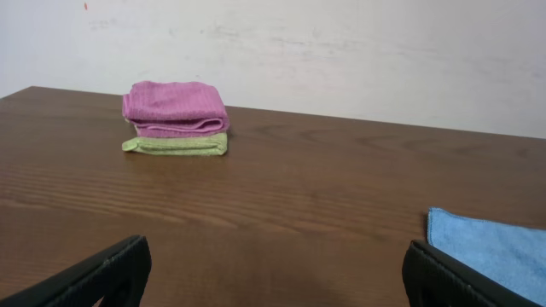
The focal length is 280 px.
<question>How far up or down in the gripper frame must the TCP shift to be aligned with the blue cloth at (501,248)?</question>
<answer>17.7 centimeters down</answer>
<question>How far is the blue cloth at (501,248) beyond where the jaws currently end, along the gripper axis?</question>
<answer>~17.8 centimeters</answer>
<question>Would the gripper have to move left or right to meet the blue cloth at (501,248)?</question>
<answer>right</answer>
